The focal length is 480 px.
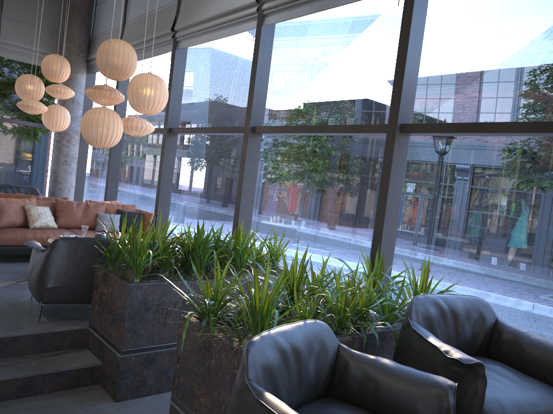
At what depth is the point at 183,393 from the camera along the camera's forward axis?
9.34 feet

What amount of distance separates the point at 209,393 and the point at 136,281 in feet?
4.22

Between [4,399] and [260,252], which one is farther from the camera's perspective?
[260,252]

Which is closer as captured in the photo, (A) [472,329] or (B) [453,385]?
(B) [453,385]

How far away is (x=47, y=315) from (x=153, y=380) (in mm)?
1248

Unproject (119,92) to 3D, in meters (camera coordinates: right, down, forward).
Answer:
(-1.92, -1.40, 5.86)

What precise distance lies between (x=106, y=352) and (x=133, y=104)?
2882 millimetres

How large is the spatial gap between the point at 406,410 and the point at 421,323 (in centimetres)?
81

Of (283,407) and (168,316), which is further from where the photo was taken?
(168,316)

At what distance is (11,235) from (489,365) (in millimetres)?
5549

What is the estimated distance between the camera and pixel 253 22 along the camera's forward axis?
5691 mm

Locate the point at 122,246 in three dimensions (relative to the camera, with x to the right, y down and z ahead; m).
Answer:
(-1.30, 0.33, 4.04)

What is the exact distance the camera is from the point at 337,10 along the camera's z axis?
4.88 m

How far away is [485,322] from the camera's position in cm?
318

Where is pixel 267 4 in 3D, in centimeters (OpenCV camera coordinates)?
(-11, -230, 543)

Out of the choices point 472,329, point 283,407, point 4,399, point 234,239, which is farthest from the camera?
point 234,239

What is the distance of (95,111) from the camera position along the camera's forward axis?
17.6 feet

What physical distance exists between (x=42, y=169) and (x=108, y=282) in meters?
16.0

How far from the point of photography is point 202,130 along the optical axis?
21.2 ft

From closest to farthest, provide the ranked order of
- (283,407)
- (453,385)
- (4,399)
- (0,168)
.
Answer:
(283,407), (453,385), (4,399), (0,168)

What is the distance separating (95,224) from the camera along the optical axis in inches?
276

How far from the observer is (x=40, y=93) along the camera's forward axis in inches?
329

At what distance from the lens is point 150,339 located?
3690 millimetres
